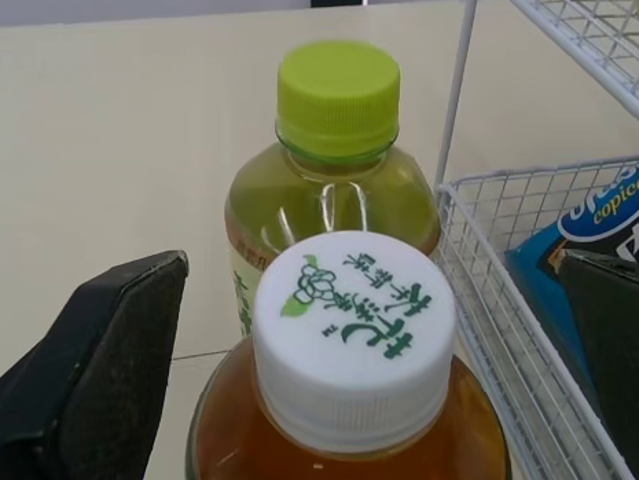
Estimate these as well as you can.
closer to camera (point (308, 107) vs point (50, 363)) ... point (50, 363)
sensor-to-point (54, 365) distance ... 6.3 cm
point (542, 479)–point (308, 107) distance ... 16.9 cm
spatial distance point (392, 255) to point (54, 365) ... 4.7 cm
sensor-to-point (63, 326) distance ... 7.0 cm
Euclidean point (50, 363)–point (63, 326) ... 0.7 cm
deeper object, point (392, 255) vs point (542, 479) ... point (542, 479)
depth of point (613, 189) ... 21.4 cm
